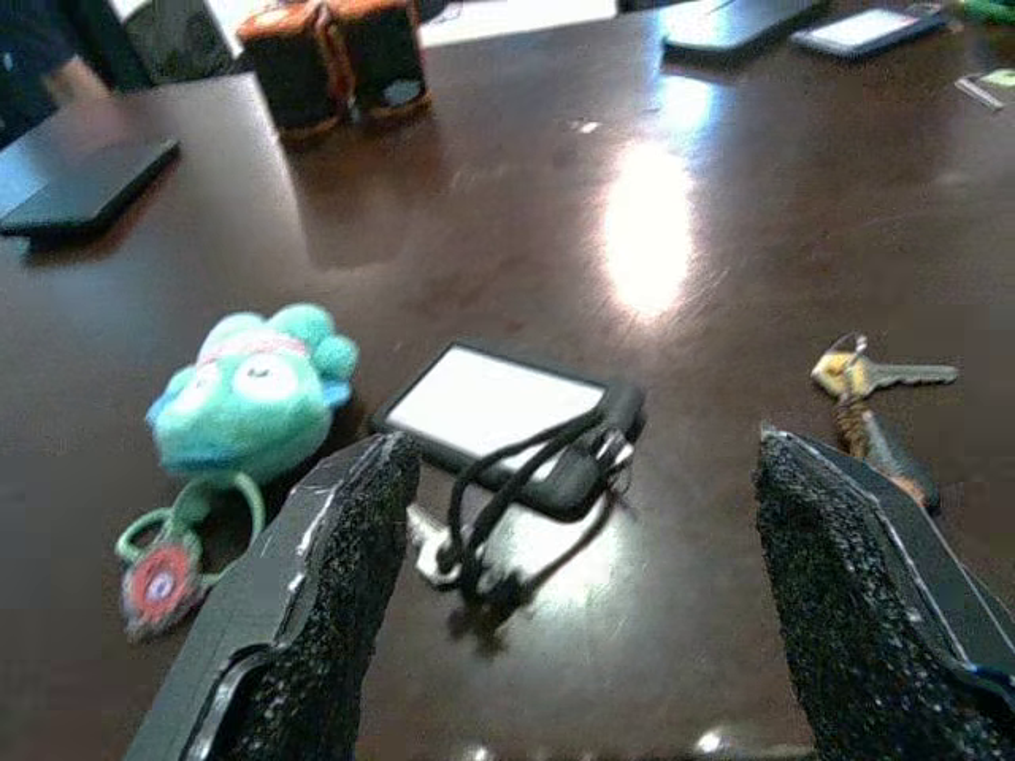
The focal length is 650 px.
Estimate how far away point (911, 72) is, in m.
0.466
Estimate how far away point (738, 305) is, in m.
0.302
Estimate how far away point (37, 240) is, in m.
0.486
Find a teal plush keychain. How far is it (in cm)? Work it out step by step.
Position in the image: (245, 413)
Opposite edges: (122, 585), (319, 308)
Apparent size = sqrt((319 - 122)**2 + (585 - 308)**2) = 340 px
True size ~ 13.4 cm
Depth = focal length * true size / apparent size = 650 * 13.4 / 340 = 25.6 cm
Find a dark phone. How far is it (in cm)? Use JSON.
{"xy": [83, 202], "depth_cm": 48.7}
